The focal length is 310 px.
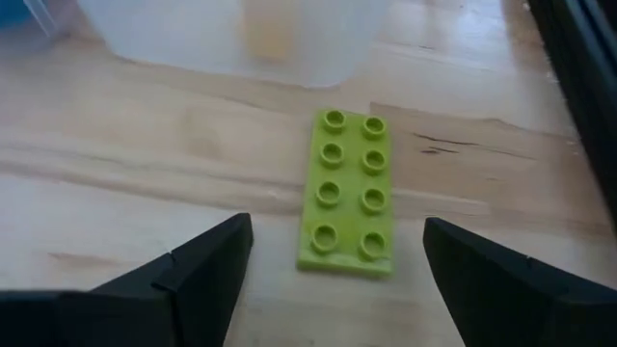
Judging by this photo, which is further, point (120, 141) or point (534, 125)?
point (534, 125)

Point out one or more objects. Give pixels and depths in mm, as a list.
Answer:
- lime-green flat brick (349, 193): 116 mm

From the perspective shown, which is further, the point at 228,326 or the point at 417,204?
the point at 417,204

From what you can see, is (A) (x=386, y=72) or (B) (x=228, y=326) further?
(A) (x=386, y=72)

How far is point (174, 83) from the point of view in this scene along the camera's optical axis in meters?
0.135

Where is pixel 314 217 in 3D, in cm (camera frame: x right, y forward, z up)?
(0.2, 11.0, -1.5)

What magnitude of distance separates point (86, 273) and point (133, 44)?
94mm

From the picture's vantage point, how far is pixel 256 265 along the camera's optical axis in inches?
4.11

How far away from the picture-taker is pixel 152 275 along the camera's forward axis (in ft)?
0.211

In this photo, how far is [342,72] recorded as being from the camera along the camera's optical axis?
0.146m

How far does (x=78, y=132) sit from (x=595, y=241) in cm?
20.6

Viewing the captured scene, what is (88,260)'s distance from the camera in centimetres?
9.9

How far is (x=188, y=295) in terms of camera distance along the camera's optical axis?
0.065 meters

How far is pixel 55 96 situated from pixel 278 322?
12.2 cm

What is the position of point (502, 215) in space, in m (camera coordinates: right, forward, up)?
(0.077, 0.125, -0.016)

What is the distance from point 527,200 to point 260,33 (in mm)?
129

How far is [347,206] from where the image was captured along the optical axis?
113 mm

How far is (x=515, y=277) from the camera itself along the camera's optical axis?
0.217 ft
